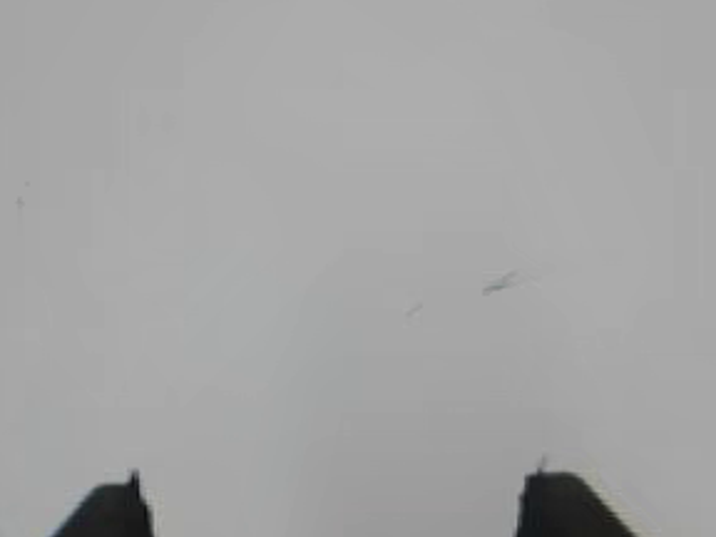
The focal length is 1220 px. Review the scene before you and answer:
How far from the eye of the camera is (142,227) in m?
0.42

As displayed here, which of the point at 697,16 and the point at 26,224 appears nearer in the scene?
the point at 26,224

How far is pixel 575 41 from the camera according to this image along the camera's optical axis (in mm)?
466

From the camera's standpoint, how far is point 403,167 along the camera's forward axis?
1.416ft

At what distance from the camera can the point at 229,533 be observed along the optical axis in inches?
13.83

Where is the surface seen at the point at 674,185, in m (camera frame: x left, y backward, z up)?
(-0.109, -0.423, 0.028)

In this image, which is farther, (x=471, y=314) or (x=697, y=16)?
(x=697, y=16)

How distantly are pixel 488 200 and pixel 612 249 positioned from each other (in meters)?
0.05

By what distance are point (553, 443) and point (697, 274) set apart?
80mm

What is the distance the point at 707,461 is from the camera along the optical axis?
0.36 m

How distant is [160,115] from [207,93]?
20mm

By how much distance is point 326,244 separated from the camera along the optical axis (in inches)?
16.24

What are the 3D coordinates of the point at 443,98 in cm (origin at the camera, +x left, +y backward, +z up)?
(-3.1, -45.1, 6.2)

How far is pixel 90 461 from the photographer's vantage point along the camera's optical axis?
0.37 meters

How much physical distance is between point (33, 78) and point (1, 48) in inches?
0.88

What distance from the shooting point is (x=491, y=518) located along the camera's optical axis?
0.35 metres

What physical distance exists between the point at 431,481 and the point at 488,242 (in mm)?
91

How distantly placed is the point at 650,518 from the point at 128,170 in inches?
8.47

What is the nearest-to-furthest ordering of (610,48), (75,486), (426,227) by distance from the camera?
(75,486), (426,227), (610,48)

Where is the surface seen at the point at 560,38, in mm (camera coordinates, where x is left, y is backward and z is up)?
(-77, -467, 87)

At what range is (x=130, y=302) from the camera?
0.40m

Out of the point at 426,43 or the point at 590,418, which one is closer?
the point at 590,418

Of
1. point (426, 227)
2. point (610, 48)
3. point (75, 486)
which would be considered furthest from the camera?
point (610, 48)
